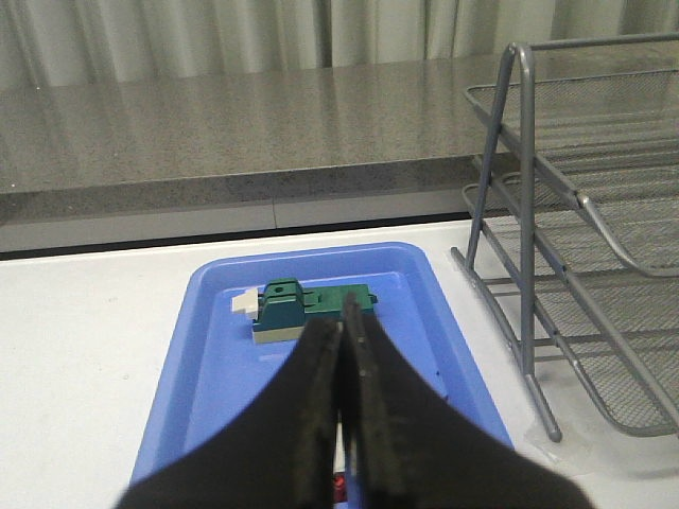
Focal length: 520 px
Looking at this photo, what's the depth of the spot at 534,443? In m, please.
0.397 m
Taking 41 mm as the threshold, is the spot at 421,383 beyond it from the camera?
Yes
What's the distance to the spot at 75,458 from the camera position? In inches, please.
16.2 in
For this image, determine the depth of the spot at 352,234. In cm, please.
69.3 cm
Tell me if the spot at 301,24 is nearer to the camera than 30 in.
No
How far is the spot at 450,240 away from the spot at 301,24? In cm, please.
71.1 cm
